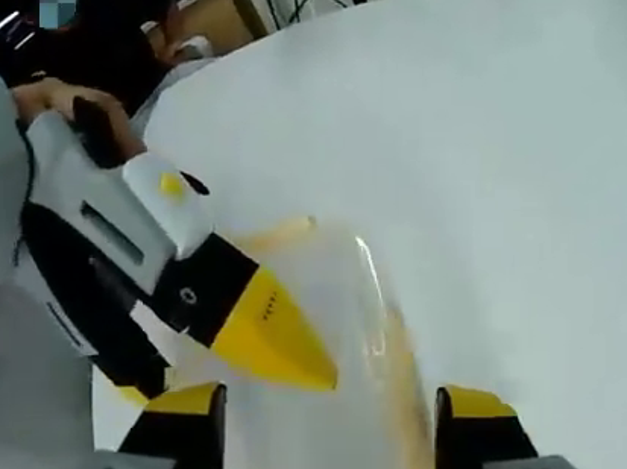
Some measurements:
measured depth of the container at pixel (x=348, y=348) (centimeters): 19.2
measured depth of the spot at pixel (x=387, y=406) (centimeters): 16.6
the spot at pixel (x=571, y=208) z distance from camera (centimeters): 17.9
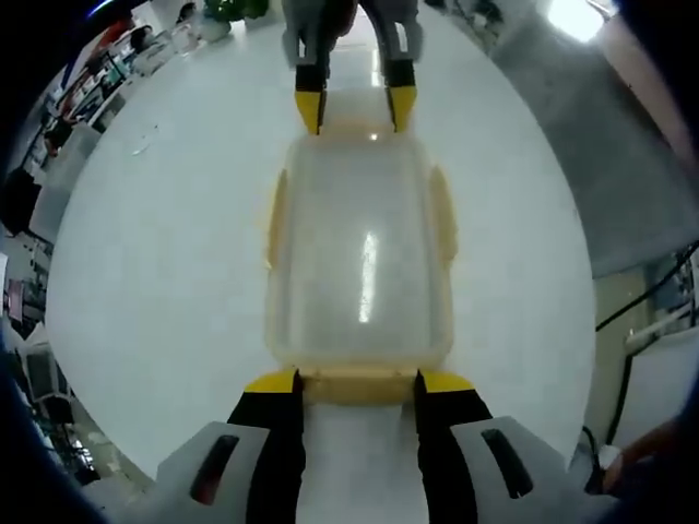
measured depth of the side latches at pixel (x=442, y=213) (centimeters): 15.2
measured depth of the round white table at pixel (x=164, y=273) (centimeters): 15.5
the yellow end latch at pixel (x=358, y=384) z distance from camera (centimeters): 10.8
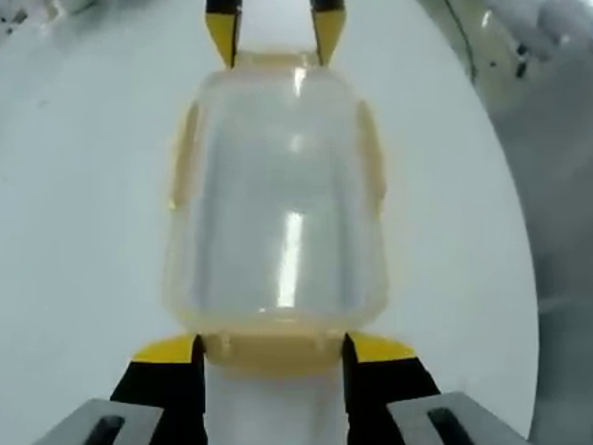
measured depth of the white table at pixel (x=31, y=267) (centimeters): 18.4
measured depth of the spot at pixel (x=351, y=38) (centimeters): 31.9
the spot at pixel (x=479, y=26) z distance from camera (centimeters): 184.0
